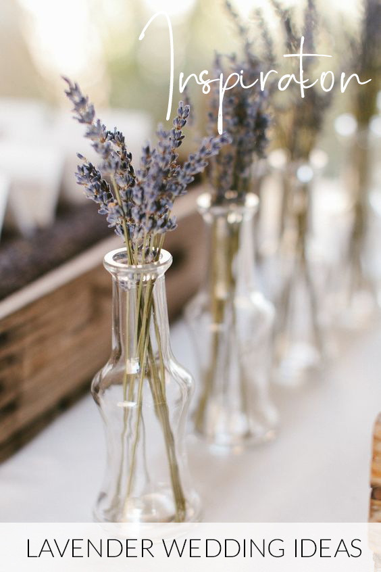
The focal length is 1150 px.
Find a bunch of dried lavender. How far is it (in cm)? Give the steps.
Location: (143, 245)
Edge pixels: (75, 86), (177, 518)
Apparent size = sqrt((177 - 75)^2 + (518 - 86)^2) = 444 px
True size: about 20.0 cm
Distance = focal length * true size / apparent size = 1150 * 20.0 / 444 = 51.8 cm
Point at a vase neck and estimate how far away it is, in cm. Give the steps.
Location: (140, 309)
Edge pixels: (132, 372), (142, 264)
Apparent size = sqrt((142 - 132)^2 + (372 - 264)^2) = 108 px
True size: about 5.2 cm
Distance = focal length * true size / apparent size = 1150 * 5.2 / 108 = 55.4 cm
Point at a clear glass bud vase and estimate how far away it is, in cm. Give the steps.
Location: (142, 403)
Edge pixels: (124, 249), (148, 520)
Apparent size = sqrt((148 - 124)^2 + (520 - 249)^2) = 272 px
True size: about 13.5 cm
Distance = focal length * true size / apparent size = 1150 * 13.5 / 272 = 57.1 cm
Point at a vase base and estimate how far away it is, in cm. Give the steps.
Location: (146, 510)
Edge pixels: (94, 511), (198, 508)
Apparent size = sqrt((198 - 94)^2 + (511 - 508)^2) = 104 px
True size: about 5.3 cm
Distance = focal length * true size / apparent size = 1150 * 5.3 / 104 = 58.6 cm
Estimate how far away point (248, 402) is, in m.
0.686
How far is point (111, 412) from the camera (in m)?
0.571
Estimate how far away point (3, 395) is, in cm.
66.3
